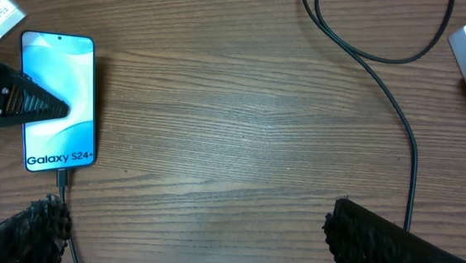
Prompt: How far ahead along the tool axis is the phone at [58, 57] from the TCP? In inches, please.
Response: 8.9 in

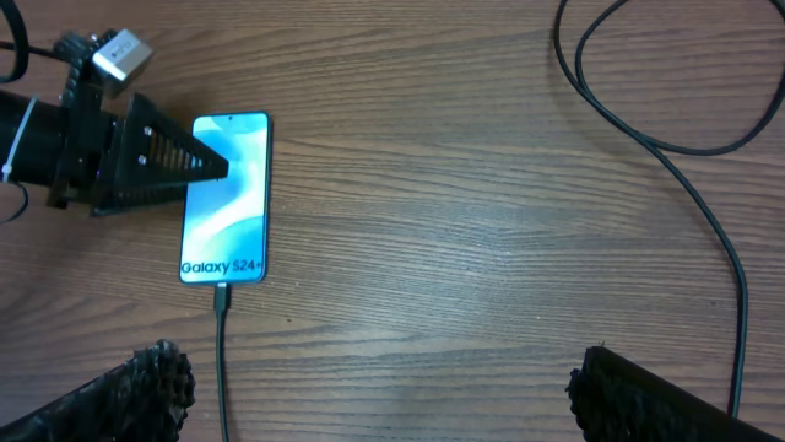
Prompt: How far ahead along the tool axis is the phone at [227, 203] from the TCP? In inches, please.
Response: 10.1 in

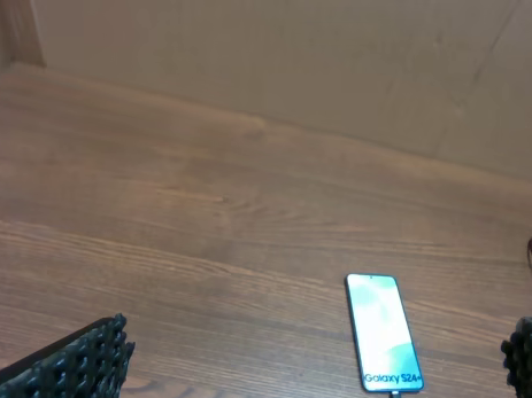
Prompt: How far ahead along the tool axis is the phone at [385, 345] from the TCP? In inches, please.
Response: 10.5 in

